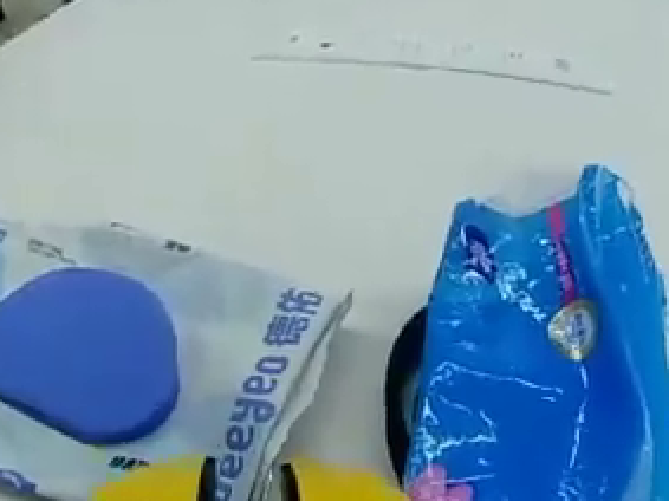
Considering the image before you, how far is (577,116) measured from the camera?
29.9 centimetres

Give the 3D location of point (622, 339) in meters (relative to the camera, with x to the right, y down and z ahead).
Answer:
(0.081, 0.024, 0.121)

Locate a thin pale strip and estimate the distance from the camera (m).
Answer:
(429, 55), 0.372 m

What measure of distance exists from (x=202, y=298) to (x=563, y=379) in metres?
0.14

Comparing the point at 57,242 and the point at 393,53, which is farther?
the point at 393,53

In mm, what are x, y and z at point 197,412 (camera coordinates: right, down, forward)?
(-47, 57, 164)

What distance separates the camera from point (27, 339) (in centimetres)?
18.4

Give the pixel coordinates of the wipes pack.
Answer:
(102, 362)

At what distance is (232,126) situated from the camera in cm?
31.4

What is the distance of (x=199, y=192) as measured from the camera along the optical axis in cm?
26.7

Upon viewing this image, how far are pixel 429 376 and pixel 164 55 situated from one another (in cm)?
40.7

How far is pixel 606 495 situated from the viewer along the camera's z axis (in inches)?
3.98

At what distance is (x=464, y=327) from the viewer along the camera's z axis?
0.470ft

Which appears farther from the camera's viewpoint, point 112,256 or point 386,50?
point 386,50

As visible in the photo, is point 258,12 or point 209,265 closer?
point 209,265

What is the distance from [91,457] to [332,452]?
86mm

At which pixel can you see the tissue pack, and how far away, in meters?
(544,393), 0.127 meters

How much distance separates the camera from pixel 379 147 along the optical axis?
285mm

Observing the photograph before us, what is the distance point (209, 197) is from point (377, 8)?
313mm

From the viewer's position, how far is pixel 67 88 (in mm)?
402
